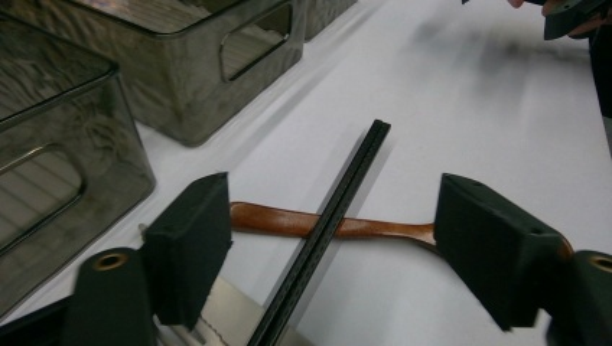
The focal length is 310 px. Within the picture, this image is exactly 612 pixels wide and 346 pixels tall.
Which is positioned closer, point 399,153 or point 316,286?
point 316,286

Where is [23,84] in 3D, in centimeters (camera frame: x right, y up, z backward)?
(-17.5, 5.5, -19.3)

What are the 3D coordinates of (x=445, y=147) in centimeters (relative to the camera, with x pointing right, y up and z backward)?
(10.4, 1.9, -23.4)

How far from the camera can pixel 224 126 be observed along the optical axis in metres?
0.224

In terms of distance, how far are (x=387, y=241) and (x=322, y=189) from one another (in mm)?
50

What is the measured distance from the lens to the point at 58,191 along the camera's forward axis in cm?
17.3

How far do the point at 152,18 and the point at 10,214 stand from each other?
0.774 feet

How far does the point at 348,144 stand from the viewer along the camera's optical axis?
0.738 feet

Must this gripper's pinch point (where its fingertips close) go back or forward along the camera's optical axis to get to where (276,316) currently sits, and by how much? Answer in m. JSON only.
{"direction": "forward", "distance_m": 0.024}

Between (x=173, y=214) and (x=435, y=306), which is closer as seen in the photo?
(x=173, y=214)

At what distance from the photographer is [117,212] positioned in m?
0.164

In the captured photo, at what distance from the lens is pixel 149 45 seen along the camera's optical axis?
154 millimetres

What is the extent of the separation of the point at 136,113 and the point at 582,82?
412mm

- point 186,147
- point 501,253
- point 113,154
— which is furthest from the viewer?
point 186,147

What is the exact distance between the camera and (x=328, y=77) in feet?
0.915

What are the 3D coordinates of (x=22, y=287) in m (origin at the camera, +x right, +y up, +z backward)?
(-0.121, -0.049, -0.133)

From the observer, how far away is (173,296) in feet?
0.222

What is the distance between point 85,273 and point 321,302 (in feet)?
0.371

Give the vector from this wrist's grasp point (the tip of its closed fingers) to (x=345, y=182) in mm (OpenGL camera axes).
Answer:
(14, 2, -72)

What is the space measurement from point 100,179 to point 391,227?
0.481 feet

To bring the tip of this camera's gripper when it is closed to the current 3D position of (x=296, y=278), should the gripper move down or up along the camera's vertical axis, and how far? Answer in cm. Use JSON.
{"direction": "down", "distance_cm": 4.3}

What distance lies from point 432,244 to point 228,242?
0.116 meters

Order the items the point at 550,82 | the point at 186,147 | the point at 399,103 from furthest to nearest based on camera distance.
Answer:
the point at 550,82, the point at 399,103, the point at 186,147

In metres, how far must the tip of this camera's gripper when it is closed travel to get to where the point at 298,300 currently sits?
0.062

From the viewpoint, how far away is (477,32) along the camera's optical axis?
1.215ft

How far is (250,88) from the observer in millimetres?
232

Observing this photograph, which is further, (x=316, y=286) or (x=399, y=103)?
(x=399, y=103)
